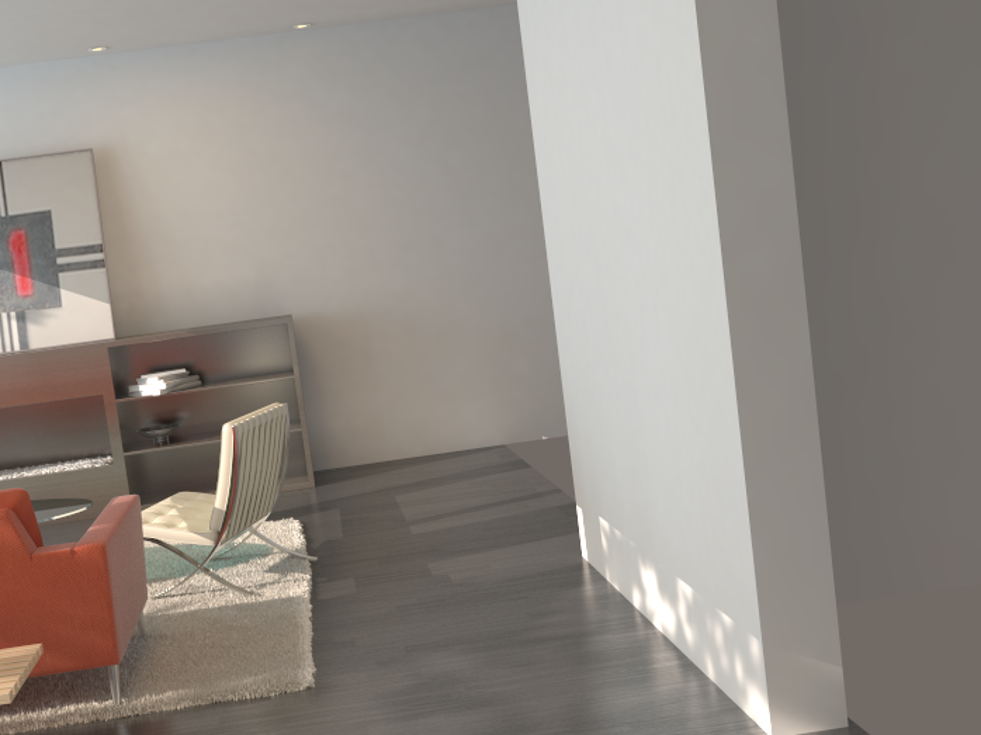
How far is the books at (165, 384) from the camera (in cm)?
852.6
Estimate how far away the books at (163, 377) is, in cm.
852.3
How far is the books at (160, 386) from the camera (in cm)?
852.9
